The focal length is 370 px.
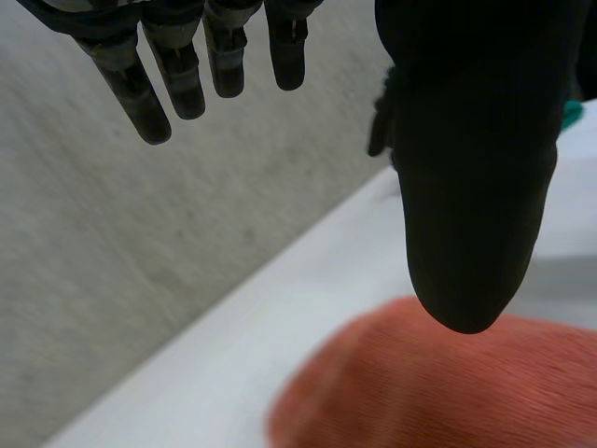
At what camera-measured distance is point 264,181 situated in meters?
0.766

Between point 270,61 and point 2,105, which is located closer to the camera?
point 2,105

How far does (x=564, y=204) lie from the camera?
0.376 m

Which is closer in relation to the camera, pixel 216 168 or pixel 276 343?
pixel 276 343

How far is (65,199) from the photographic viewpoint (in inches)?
23.07

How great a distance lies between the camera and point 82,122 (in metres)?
0.604

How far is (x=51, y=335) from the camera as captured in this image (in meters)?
0.564

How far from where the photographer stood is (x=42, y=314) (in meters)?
0.560

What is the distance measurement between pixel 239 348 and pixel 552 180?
450 millimetres

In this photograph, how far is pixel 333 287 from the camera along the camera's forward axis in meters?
0.505

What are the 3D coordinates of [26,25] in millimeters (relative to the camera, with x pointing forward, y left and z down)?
(576, 432, -319)

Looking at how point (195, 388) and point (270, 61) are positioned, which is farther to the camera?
point (270, 61)

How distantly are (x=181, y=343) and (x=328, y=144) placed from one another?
53.0 centimetres

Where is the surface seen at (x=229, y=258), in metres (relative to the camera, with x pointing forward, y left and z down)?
(0.718, 0.136, 0.060)

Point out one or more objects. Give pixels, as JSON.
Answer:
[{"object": "towel", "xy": [448, 393]}]

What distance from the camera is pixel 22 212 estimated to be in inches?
21.90

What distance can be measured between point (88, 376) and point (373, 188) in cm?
67.8

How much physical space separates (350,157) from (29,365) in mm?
734
